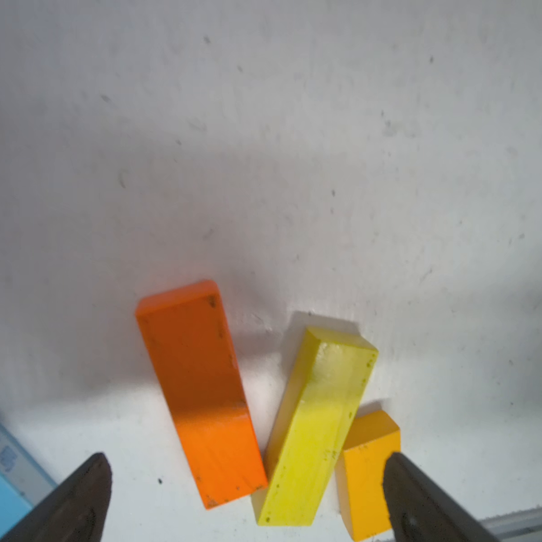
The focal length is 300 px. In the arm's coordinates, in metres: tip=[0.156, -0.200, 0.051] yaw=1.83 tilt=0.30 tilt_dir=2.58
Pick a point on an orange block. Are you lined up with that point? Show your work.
Orange block: pixel (196, 384)
Where the gripper would land: (218, 414)
Gap right in the image ≈ -0.008 m
Gap up in the image ≈ 0.013 m
Image right, in the arm's axes = (cos(yaw), sin(yaw)) = (cos(1.83), sin(1.83)) = (-0.256, 0.967)
Image up, in the arm's axes = (-sin(yaw), cos(yaw)) = (-0.967, -0.256)
Move = gap right · image right + gap up · image up = -0.008 · (-0.256, 0.967) + 0.013 · (-0.967, -0.256) = (-0.011, -0.011) m
Target = tip + move = (0.156, -0.200) + (-0.011, -0.011) = (0.145, -0.211) m
Length of the move = √((-0.011)² + (-0.011)²) = 0.016 m
Lined up (within 0.02 m)? 0.016 < 0.02, so yes
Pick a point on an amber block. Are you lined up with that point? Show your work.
Amber block: pixel (366, 469)
Where the gripper would land: (218, 414)
Gap right in the image ≈ 0.071 m
Gap up in the image ≈ -0.042 m
Image right, in the arm's axes = (cos(yaw), sin(yaw)) = (cos(1.83), sin(1.83)) = (-0.256, 0.967)
Image up, in the arm's axes = (-sin(yaw), cos(yaw)) = (-0.967, -0.256)
Move = gap right · image right + gap up · image up = 0.071 · (-0.256, 0.967) + (-0.042) · (-0.967, -0.256) = (0.022, 0.079) m
Target = tip + move = (0.156, -0.200) + (0.022, 0.079) = (0.178, -0.121) m
Length of the move = √(0.022² + 0.079²) = 0.082 m
Lined up (within 0.02 m)? 0.082 ≥ 0.02, so no
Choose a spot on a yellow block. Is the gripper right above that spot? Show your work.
Yellow block: pixel (318, 422)
Where the gripper would land: (218, 414)
Gap right in the image ≈ 0.044 m
Gap up in the image ≈ -0.013 m
Image right, in the arm's axes = (cos(yaw), sin(yaw)) = (cos(1.83), sin(1.83)) = (-0.256, 0.967)
Image up, in the arm's axes = (-sin(yaw), cos(yaw)) = (-0.967, -0.256)
Move = gap right · image right + gap up · image up = 0.044 · (-0.256, 0.967) + (-0.013) · (-0.967, -0.256) = (0.001, 0.046) m
Target = tip + move = (0.156, -0.200) + (0.001, 0.046) = (0.157, -0.154) m
Length of the move = √(0.001² + 0.046²) = 0.046 m
Lined up (within 0.02 m)? 0.046 ≥ 0.02, so no
